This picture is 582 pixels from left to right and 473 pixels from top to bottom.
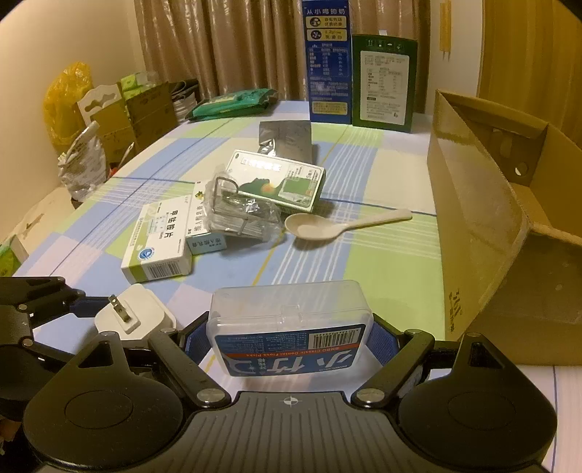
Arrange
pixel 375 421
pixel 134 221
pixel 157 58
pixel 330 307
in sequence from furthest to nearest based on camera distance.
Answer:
pixel 157 58 → pixel 134 221 → pixel 330 307 → pixel 375 421

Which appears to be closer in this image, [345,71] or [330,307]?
[330,307]

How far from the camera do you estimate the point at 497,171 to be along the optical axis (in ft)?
0.39

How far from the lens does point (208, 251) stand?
10.80 inches

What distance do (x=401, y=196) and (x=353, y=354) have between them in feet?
0.86

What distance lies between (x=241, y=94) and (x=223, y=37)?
105.7cm

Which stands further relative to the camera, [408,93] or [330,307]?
[408,93]

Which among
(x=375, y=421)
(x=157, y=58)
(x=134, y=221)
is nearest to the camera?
(x=375, y=421)

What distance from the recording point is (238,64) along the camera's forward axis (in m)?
1.32

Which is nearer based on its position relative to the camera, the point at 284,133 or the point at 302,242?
the point at 302,242

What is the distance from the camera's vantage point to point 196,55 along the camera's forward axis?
1.26 metres

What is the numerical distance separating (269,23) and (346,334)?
156.4 cm

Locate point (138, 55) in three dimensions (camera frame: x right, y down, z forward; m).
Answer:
(-1.085, -1.405, 1.349)

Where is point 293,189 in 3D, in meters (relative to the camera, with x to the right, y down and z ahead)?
(0.004, -0.066, 0.285)

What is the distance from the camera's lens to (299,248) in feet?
0.90

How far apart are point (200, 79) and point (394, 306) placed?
171.8 cm

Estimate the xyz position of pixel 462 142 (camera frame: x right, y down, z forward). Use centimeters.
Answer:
(14.9, -9.4, 18.7)

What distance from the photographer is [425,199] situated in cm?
31.9

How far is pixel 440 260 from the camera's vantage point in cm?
24.5

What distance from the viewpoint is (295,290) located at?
12.5cm

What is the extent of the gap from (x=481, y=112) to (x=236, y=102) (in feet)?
1.72

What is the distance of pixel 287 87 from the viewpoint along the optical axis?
130.0 centimetres
